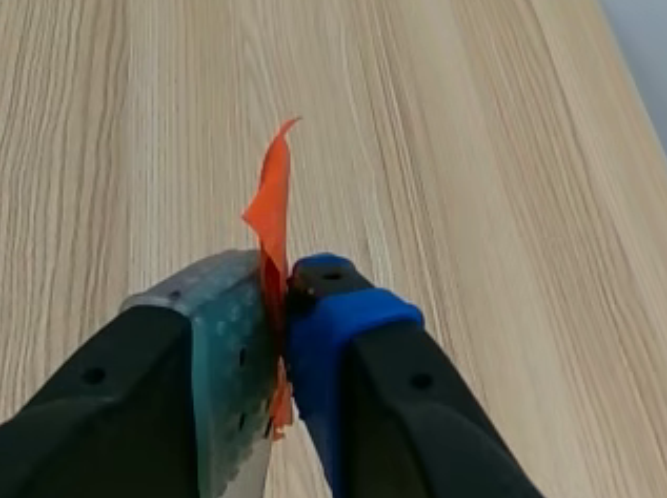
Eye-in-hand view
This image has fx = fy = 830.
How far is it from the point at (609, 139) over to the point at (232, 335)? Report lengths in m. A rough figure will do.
Best guess: 0.55 m.
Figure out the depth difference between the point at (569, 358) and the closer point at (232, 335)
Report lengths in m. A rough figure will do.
The gap is 0.38 m.
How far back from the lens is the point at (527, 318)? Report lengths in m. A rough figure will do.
I'd say 0.50 m.
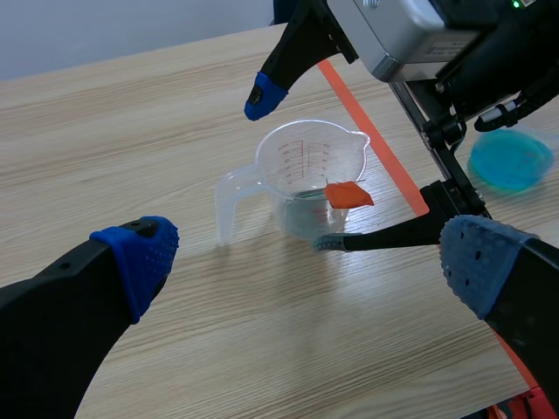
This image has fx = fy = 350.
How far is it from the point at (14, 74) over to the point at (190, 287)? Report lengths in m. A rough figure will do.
Best guess: 0.65 m.
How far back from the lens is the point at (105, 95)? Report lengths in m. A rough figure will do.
I'd say 0.49 m.
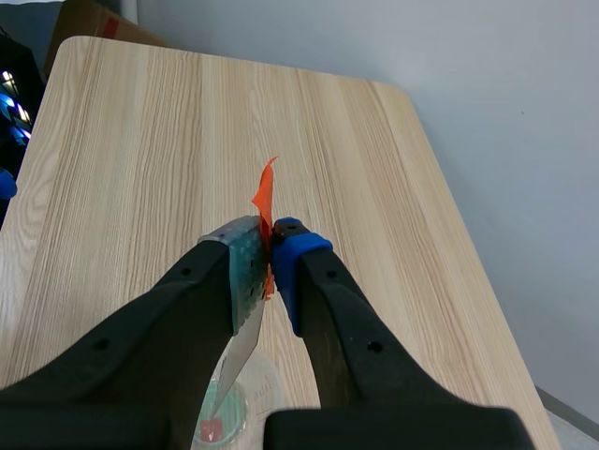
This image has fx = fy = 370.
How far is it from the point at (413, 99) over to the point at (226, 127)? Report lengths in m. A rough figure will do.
Best guess: 0.39 m.
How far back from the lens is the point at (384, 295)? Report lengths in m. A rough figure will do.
I'd say 0.46 m.
